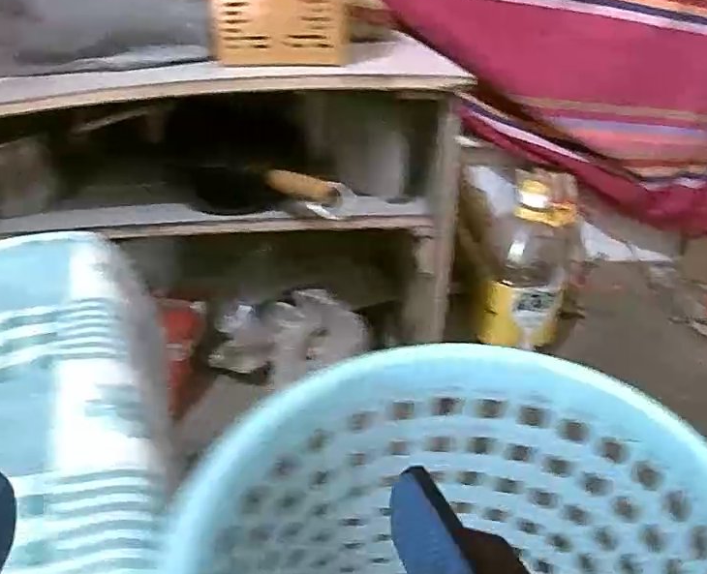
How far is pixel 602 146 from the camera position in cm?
113.2

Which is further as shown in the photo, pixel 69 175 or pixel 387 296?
pixel 387 296

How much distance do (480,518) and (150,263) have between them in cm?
76.8

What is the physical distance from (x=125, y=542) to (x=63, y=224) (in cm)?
67.7

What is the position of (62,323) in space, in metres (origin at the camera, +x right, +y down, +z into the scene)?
(-0.172, 0.022, 0.325)

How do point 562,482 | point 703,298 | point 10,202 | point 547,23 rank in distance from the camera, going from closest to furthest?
1. point 562,482
2. point 10,202
3. point 547,23
4. point 703,298

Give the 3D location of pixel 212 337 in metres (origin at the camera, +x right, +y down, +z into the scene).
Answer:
(-0.227, 0.082, 0.945)

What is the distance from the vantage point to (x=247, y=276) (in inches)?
39.02

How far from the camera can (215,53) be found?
0.700 meters

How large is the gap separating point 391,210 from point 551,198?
1.195 feet

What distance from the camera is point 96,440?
247mm

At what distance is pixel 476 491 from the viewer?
1.052 feet

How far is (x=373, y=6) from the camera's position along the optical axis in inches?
31.42

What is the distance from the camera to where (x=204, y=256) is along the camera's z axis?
1015 mm

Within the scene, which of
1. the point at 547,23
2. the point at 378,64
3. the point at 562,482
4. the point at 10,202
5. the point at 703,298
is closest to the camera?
the point at 562,482

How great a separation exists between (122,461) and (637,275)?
4.717ft

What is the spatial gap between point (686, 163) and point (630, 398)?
115.7cm

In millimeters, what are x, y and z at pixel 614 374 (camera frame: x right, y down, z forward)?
(525, 160, 1092)

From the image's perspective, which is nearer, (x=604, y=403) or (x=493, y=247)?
(x=604, y=403)

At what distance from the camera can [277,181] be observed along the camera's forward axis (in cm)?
67.8

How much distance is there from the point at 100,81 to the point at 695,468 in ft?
2.294

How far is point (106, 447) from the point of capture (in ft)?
0.807

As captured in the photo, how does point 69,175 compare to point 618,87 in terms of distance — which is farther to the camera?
point 618,87
